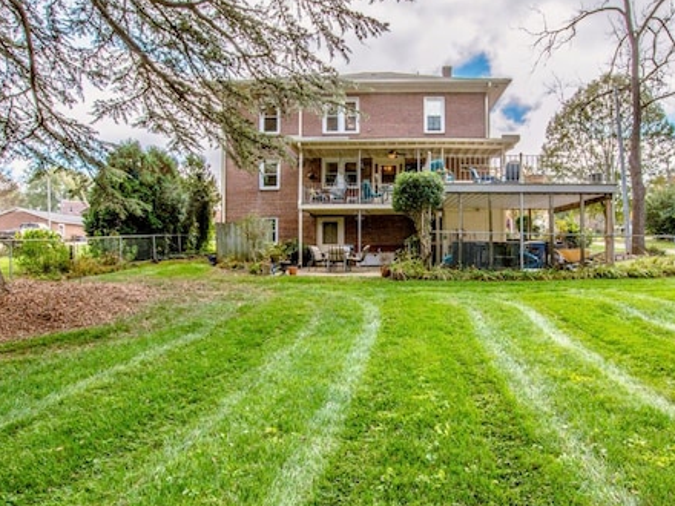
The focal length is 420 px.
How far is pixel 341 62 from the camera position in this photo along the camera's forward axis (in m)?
8.04

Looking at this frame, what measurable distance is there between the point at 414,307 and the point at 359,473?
16.9 ft

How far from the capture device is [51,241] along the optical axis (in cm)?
1385

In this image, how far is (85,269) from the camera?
14.3 metres

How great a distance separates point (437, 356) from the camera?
188 inches

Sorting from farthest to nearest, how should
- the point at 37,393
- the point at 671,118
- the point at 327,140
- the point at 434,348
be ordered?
the point at 671,118 > the point at 327,140 > the point at 434,348 > the point at 37,393

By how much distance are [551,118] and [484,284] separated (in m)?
27.1

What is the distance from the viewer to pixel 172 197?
20.5 metres

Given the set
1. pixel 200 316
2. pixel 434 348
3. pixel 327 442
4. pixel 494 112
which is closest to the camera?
pixel 327 442

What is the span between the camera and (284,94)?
862 centimetres

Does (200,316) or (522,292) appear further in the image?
(522,292)

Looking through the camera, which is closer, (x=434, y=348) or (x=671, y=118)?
(x=434, y=348)

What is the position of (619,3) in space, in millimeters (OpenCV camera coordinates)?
(13424, -11874, 18137)

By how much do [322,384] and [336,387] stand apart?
0.15m

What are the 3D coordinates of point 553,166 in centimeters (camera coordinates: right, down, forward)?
(1753, -703, 3172)

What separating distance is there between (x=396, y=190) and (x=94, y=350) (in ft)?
28.2

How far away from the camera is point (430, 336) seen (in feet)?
18.5

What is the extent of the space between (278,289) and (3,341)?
215 inches

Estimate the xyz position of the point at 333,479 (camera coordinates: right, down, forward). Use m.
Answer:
(0.00, 1.35, 2.54)

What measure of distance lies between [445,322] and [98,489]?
4.83 m

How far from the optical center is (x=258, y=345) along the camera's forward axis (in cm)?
561

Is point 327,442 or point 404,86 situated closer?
point 327,442

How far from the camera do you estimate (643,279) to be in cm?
1048
